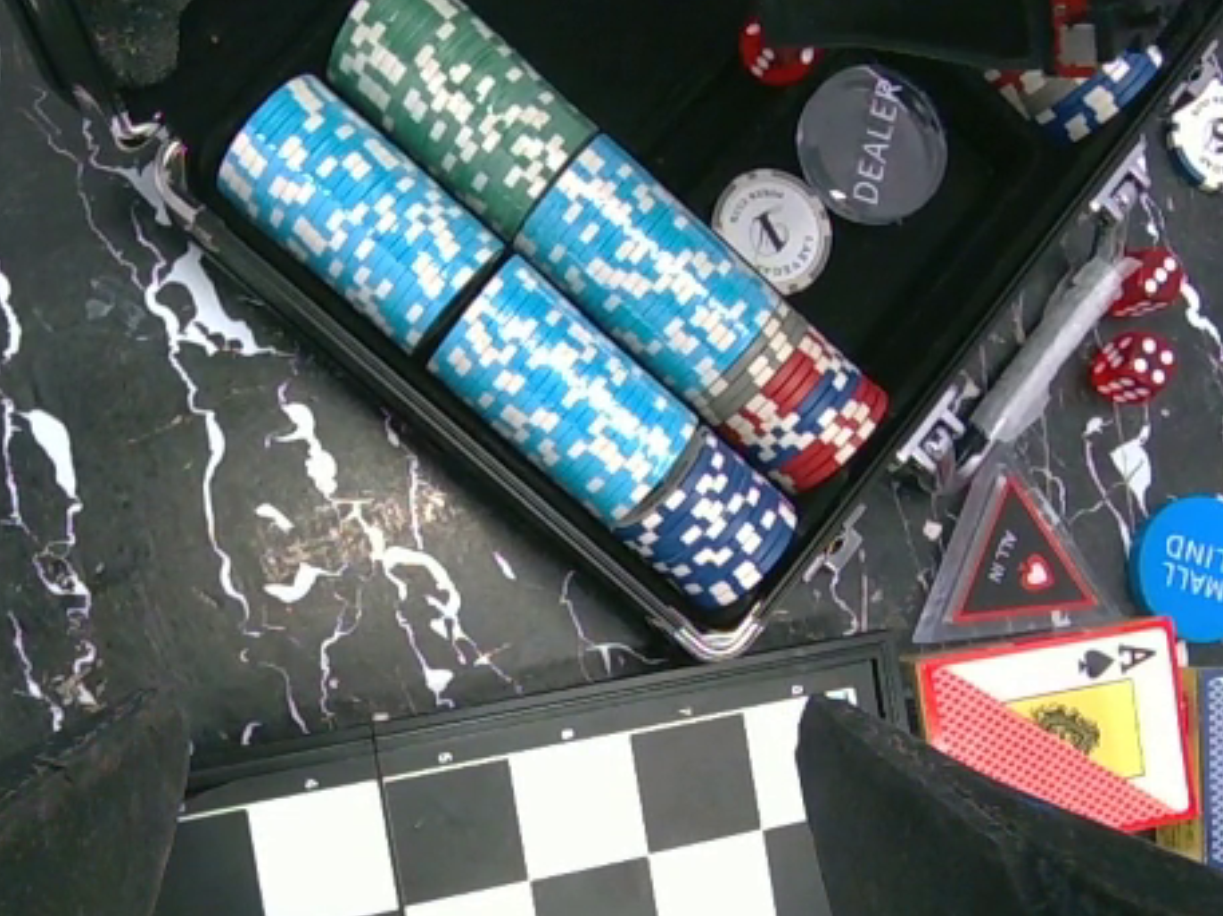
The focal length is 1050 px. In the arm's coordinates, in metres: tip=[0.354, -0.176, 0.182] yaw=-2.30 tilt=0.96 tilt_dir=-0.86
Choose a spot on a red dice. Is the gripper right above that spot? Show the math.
Red dice: pixel (1152, 269)
Going straight down, the gripper lands at: (392, 694)
Error right in the image: about 0.244 m
Error up in the image: about 0.141 m
Image right, in the arm's axes = (cos(yaw), sin(yaw)) = (cos(-2.30), sin(-2.30)) = (-0.666, -0.746)
Image up, in the arm's axes = (-sin(yaw), cos(yaw)) = (0.746, -0.666)
Move = error right * image right + error up * image up = 0.244 * (-0.666, -0.746) + 0.141 * (0.746, -0.666) = (-0.057, -0.276) m
Target = tip + move = (0.354, -0.176) + (-0.057, -0.276) = (0.297, -0.452) m
Distance to move = sqrt((-0.057)^2 + (-0.276)^2) = 0.282 m
Lined up (within 0.02 m)? 0.282 >= 0.02, so no
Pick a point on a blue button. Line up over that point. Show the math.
Blue button: pixel (1200, 558)
Going straight down, the gripper lands at: (392, 694)
Error right in the image: about 0.273 m
Error up in the image: about 0.048 m
Image right, in the arm's axes = (cos(yaw), sin(yaw)) = (cos(-2.30), sin(-2.30)) = (-0.666, -0.746)
Image up, in the arm's axes = (-sin(yaw), cos(yaw)) = (0.746, -0.666)
Move = error right * image right + error up * image up = 0.273 * (-0.666, -0.746) + 0.048 * (0.746, -0.666) = (-0.146, -0.236) m
Target = tip + move = (0.354, -0.176) + (-0.146, -0.236) = (0.208, -0.412) m
Distance to move = sqrt((-0.146)^2 + (-0.236)^2) = 0.278 m
Lined up already (within 0.02 m)? 0.278 >= 0.02, so no
